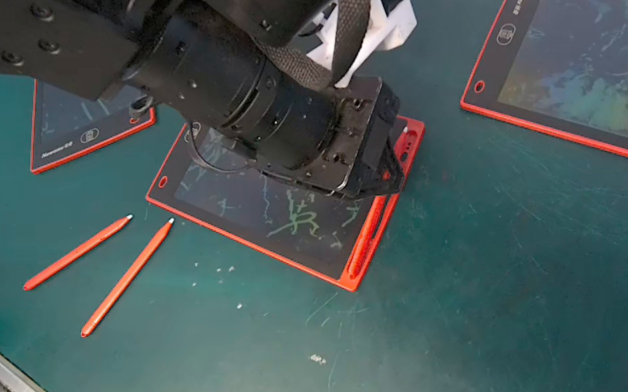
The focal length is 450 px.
* **farther target (the point at <46, 358>, the point at <85, 172>):** point at <85, 172>
* **more distant of the point at <19, 269> / the point at <247, 136>:** point at <19, 269>
* **the point at <134, 259> to the point at <85, 172> dist (millimeters):** 118
* **distance from the point at <19, 269> to the point at <185, 35> (millimeters):** 361
* **depth to the point at <134, 259> (millimeters):** 416
* **the point at <185, 35> depth from viewpoint (millimeters):** 203
